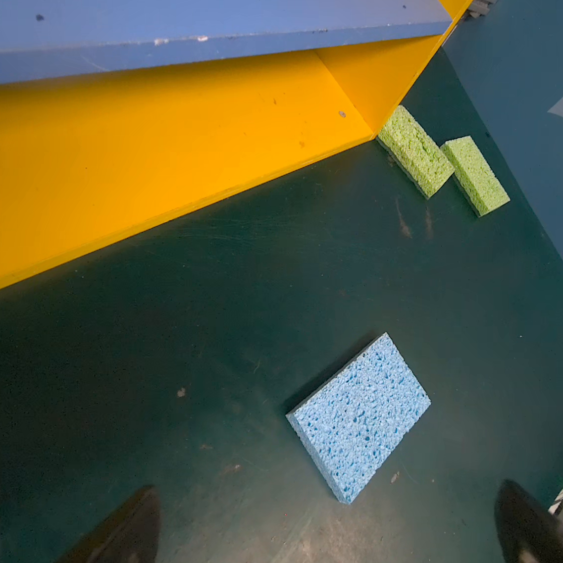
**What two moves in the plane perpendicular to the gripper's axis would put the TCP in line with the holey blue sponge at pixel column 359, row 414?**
2.9 centimeters to the right; 11.0 centimeters down

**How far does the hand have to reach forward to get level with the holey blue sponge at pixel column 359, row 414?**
14.4 centimeters

